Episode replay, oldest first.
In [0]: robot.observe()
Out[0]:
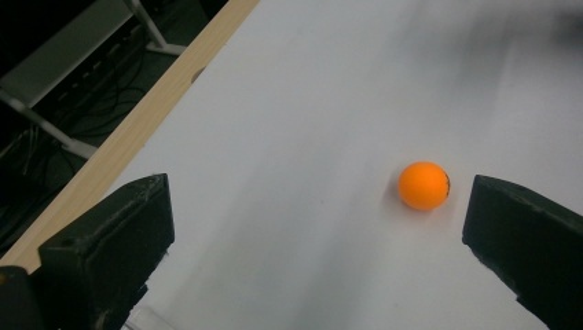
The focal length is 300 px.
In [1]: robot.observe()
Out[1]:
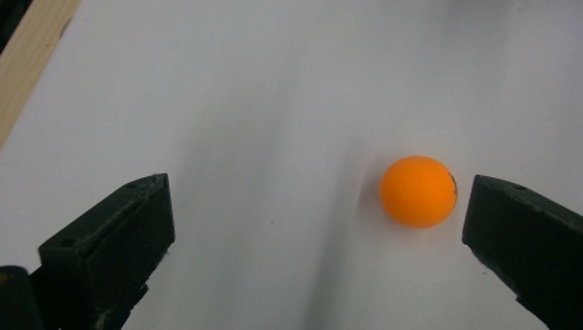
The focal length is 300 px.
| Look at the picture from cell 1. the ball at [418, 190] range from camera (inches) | 6.0 |
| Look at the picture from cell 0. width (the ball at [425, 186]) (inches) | 1.5 |
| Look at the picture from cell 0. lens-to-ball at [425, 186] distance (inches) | 9.2 |
